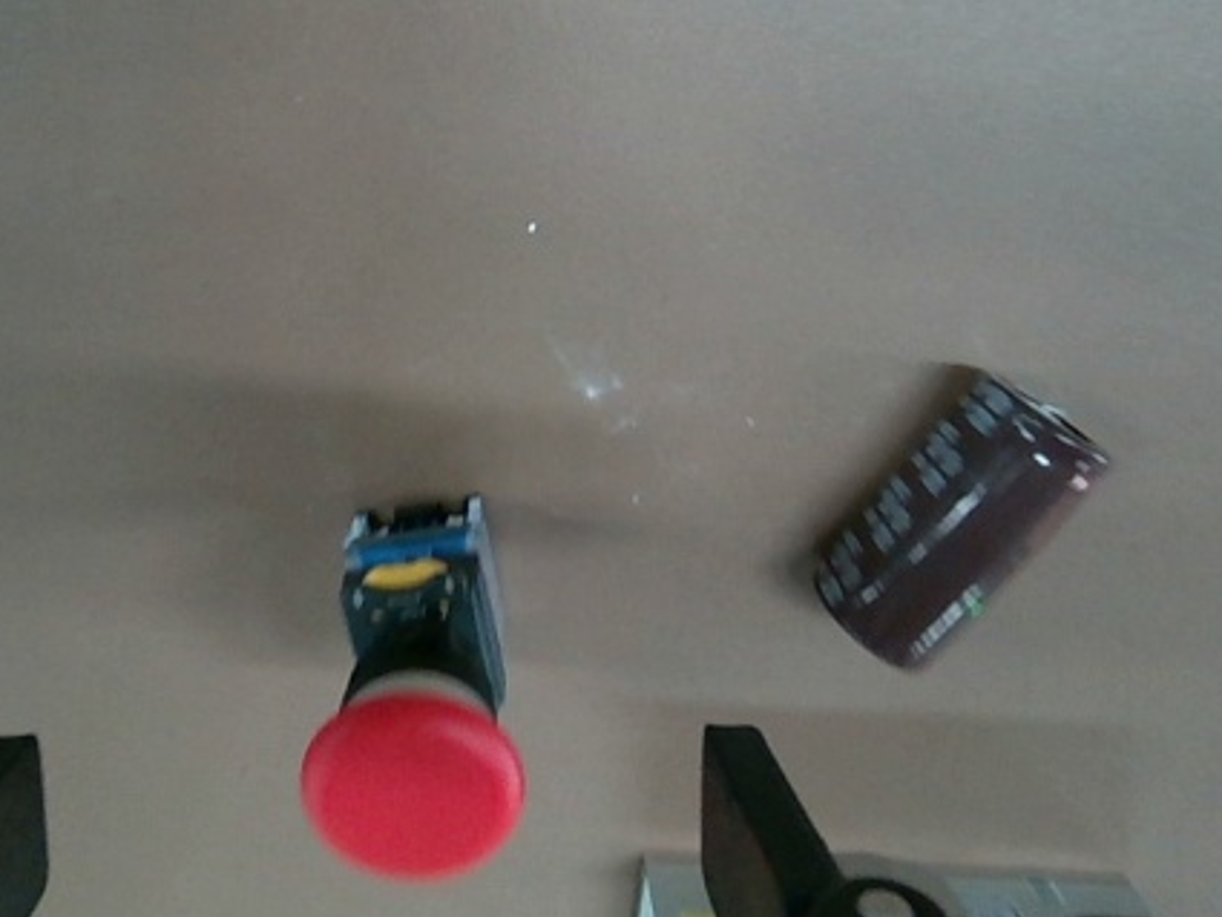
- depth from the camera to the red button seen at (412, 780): 18.9 centimetres.
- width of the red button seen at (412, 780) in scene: 3.8 centimetres.
